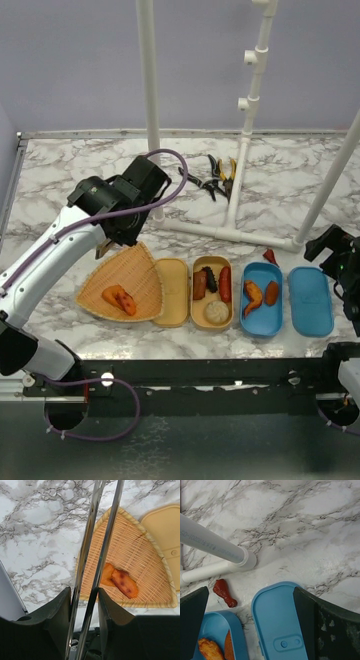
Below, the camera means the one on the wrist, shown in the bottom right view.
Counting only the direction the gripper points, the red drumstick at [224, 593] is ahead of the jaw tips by 66 millimeters.
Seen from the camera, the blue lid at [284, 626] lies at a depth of 234 millimeters.
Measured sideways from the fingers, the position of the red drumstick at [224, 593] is 52 millimeters to the left.
